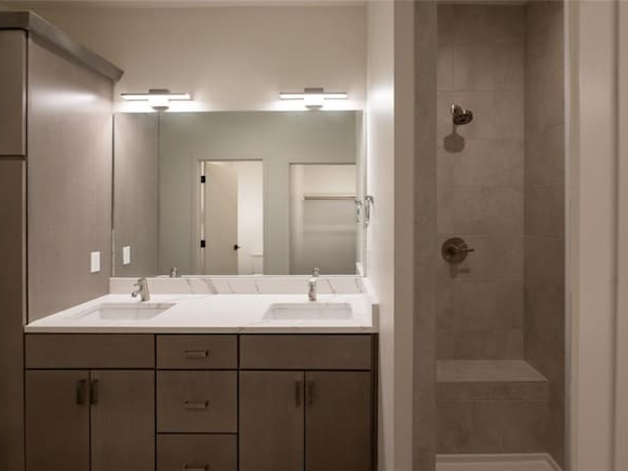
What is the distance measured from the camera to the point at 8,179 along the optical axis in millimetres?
1942

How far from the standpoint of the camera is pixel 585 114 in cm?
38

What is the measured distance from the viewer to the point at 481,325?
108 inches

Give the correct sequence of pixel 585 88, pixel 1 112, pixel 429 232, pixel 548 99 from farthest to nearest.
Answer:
pixel 548 99 > pixel 1 112 > pixel 429 232 > pixel 585 88

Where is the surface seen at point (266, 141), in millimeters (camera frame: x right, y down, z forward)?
(-297, -585, 2718)

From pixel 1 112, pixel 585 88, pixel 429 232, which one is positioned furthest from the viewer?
pixel 1 112

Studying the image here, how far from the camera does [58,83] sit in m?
2.14

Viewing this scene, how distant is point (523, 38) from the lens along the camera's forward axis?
8.87ft

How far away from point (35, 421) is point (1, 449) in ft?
0.63

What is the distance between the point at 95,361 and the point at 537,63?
9.31 feet

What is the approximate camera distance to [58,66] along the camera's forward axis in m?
2.14

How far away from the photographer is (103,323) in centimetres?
203

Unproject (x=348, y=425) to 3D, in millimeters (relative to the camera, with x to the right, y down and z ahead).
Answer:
(154, 852, 1958)

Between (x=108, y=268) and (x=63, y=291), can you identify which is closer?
(x=63, y=291)

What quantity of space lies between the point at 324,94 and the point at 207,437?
1943mm

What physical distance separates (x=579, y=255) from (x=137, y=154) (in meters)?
2.75

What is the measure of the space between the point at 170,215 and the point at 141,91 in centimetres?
78

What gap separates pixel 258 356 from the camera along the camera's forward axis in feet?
6.44

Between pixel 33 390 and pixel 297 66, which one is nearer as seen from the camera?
pixel 33 390

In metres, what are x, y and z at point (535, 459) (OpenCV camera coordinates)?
(1.22, 1.23, 2.38)

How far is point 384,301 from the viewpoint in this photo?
174 cm

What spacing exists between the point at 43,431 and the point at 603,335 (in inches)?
91.2
